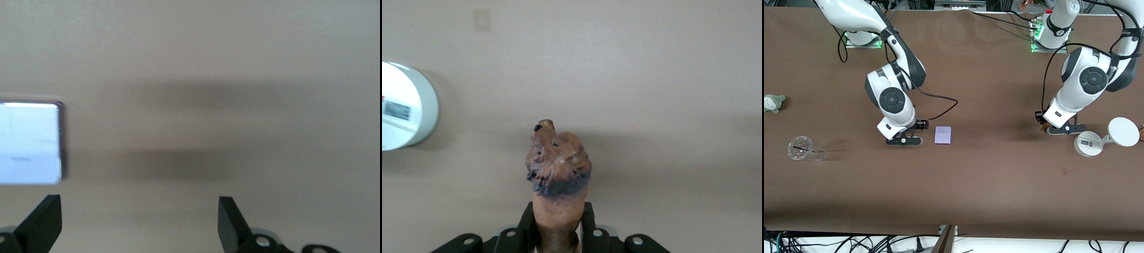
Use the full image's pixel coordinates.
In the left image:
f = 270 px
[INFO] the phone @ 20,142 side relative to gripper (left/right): Left
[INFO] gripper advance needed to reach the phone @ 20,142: 4.1 inches
